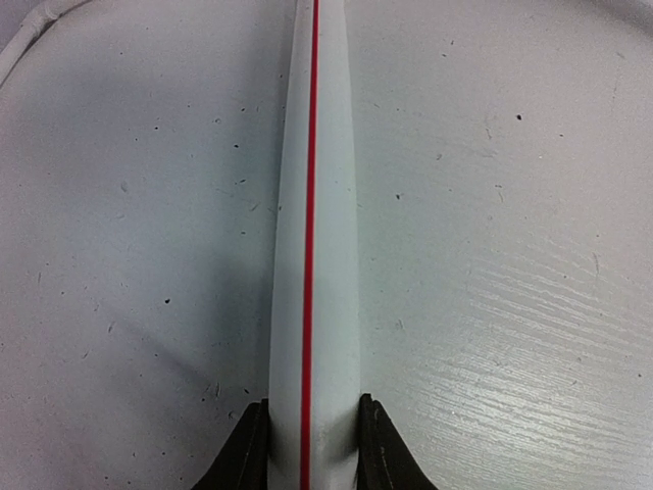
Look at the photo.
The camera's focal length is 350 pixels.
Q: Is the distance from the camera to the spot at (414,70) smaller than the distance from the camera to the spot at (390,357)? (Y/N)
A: N
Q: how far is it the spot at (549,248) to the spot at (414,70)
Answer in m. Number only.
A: 0.097
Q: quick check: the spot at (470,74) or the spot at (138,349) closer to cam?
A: spot at (138,349)
